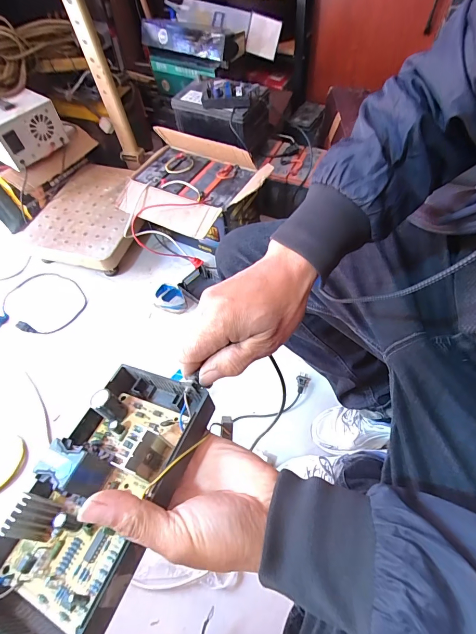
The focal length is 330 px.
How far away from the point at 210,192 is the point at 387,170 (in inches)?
27.15

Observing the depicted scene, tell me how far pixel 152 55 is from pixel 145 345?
0.944m

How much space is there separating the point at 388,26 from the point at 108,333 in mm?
1268

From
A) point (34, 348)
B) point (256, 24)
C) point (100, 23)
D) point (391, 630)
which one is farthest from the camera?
point (100, 23)

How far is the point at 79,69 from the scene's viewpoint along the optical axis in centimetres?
101.9

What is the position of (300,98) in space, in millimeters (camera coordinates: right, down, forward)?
(242, -830, 1212)

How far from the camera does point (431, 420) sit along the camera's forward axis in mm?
314

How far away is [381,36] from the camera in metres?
1.012

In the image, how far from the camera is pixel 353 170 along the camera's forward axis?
280mm

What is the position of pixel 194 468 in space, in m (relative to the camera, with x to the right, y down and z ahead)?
(-0.034, 0.123, 0.271)

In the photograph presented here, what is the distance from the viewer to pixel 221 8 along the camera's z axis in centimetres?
100.0

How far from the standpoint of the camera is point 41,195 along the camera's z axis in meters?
1.083

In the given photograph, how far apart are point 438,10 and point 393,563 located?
1241mm

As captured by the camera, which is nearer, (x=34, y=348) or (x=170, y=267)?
(x=34, y=348)

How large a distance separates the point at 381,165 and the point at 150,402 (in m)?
0.293

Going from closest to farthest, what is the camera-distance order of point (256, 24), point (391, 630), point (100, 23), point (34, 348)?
point (391, 630), point (34, 348), point (256, 24), point (100, 23)

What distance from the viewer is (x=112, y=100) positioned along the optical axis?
97.8cm

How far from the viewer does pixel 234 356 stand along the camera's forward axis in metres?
0.269

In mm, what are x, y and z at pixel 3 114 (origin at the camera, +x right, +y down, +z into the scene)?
(-618, -538, 895)

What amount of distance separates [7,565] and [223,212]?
0.765 m

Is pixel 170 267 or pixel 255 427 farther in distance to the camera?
pixel 170 267

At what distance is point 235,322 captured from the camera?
0.260m

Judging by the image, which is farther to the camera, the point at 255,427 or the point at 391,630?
the point at 255,427
